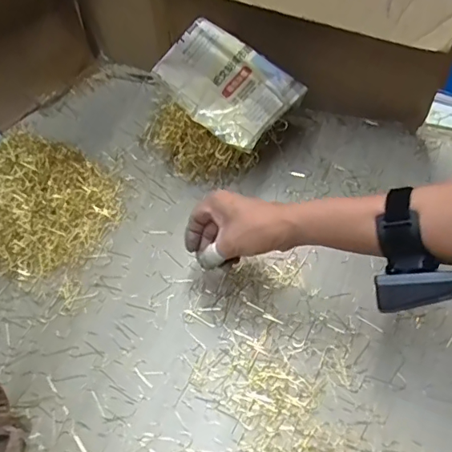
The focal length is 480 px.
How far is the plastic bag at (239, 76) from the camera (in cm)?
56.5
